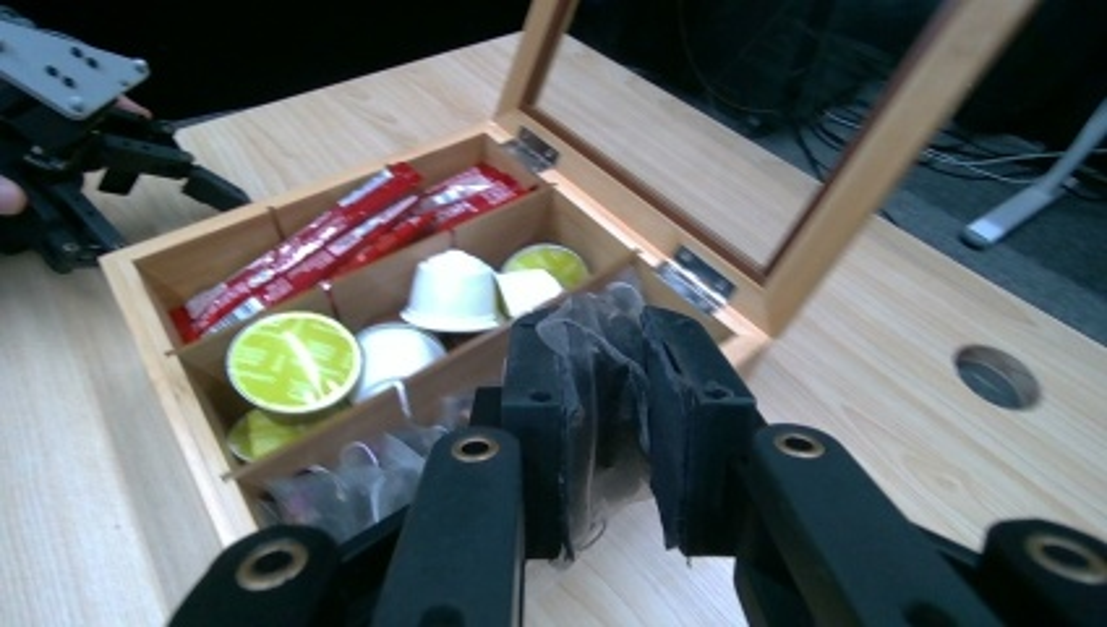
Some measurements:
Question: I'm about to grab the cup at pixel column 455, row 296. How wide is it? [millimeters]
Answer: 44 millimeters.

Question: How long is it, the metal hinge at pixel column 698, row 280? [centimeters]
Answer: 3.5 centimeters.

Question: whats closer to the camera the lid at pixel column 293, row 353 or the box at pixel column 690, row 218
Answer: The lid.

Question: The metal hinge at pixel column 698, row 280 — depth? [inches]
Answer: 11.2 inches.

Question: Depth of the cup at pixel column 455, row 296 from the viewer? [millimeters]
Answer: 276 millimeters.

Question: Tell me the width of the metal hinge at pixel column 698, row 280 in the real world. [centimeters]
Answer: 2.1 centimeters.

